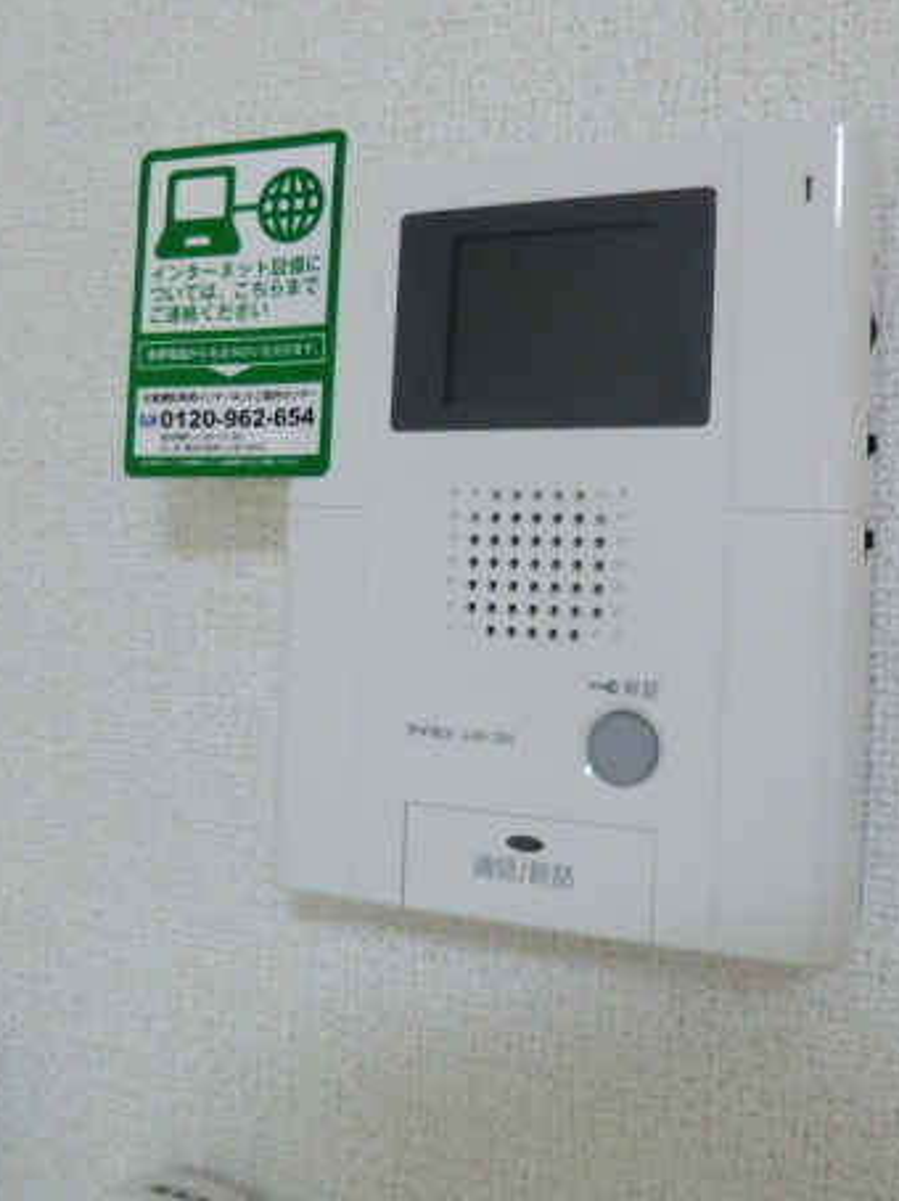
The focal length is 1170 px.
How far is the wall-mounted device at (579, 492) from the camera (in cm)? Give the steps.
Opposite edges: (584, 152), (584, 938)
Real size ≈ 22.6 cm
Size in pixels = 938 − 152 = 786 px
Depth = focal length × real size ÷ size in pixels = 1170 × 22.6 ÷ 786 = 33.6 cm
